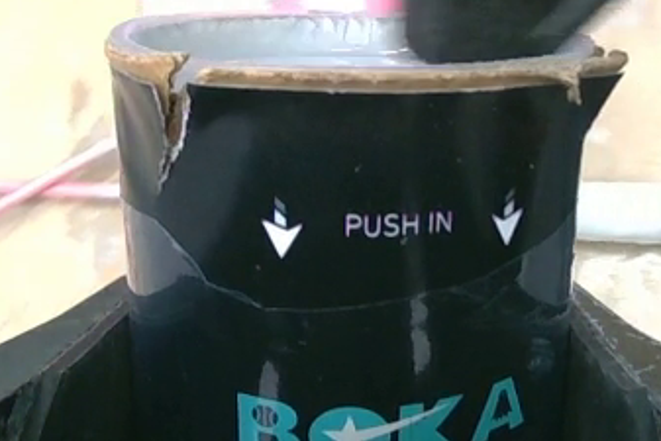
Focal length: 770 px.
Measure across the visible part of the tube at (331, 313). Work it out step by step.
Physical size ≈ 6.1 cm
Opposite edges: (130, 313), (569, 313)
Size in the image = 569 - 130 = 439 px
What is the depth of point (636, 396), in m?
0.086
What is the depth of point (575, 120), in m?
0.093
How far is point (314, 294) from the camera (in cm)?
8.6
